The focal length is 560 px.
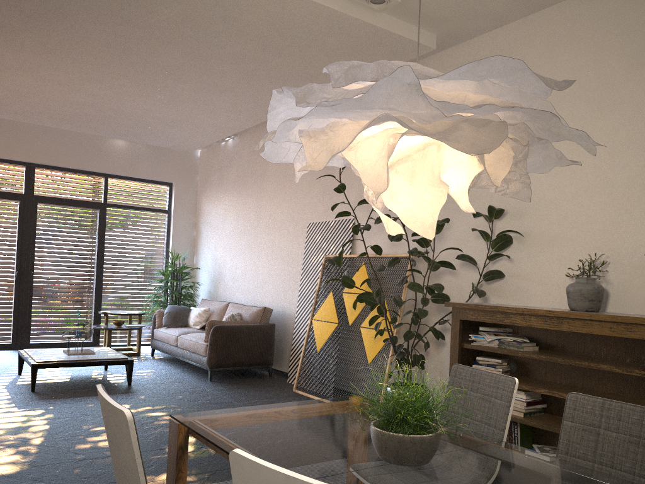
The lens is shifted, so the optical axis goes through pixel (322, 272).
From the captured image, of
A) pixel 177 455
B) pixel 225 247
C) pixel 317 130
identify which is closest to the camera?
pixel 317 130

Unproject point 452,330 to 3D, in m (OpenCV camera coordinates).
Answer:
(1.06, 0.47, 4.54)

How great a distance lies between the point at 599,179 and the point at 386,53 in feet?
7.40

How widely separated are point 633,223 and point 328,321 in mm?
3323

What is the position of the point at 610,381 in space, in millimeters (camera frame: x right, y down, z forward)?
(1991, 752, 3853)

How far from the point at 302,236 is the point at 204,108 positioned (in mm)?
2057

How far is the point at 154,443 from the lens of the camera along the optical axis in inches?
167

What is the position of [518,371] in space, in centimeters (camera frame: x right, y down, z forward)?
(156, 79, 446)

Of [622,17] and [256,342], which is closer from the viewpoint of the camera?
[622,17]

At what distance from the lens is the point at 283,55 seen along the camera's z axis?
5.31 meters

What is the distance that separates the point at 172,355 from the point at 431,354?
4069 mm

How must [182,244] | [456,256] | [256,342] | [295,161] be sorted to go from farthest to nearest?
[182,244] > [256,342] > [456,256] > [295,161]

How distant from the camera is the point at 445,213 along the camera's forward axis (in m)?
5.23

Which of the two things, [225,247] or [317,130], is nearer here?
[317,130]

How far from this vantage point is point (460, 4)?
4.44 m

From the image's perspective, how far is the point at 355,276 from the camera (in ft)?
20.0

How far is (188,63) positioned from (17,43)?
1588 millimetres

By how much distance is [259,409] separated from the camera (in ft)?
8.09

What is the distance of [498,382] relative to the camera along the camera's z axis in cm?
249

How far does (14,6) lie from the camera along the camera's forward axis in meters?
4.57

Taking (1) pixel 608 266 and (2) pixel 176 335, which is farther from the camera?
(2) pixel 176 335

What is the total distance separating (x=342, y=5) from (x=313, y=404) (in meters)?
3.27

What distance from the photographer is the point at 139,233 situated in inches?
384
